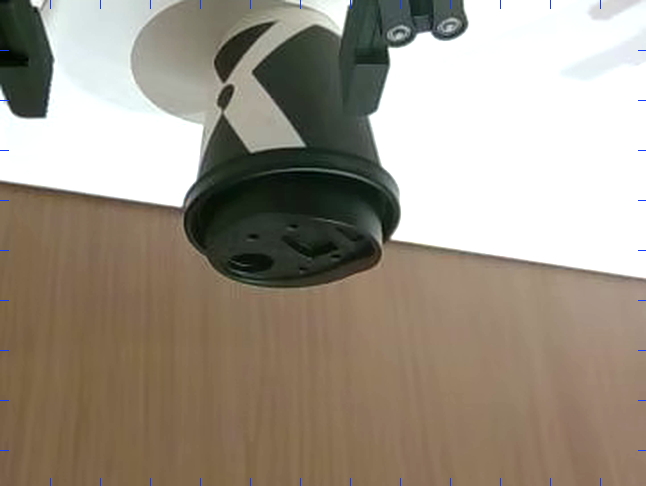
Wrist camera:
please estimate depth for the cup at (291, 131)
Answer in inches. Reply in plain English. About 10.5 inches.
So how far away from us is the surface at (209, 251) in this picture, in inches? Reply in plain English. 11.3 inches or so.
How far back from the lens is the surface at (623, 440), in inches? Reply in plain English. 20.7 inches.
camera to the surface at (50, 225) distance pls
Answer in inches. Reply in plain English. I'd say 16.4 inches.
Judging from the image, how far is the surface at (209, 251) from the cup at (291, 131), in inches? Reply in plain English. Around 2.4 inches.
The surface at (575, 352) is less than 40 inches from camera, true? Yep.
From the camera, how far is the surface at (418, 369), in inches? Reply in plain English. It's about 18.9 inches away.
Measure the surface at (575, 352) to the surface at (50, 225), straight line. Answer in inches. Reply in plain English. Approximately 15.3 inches.
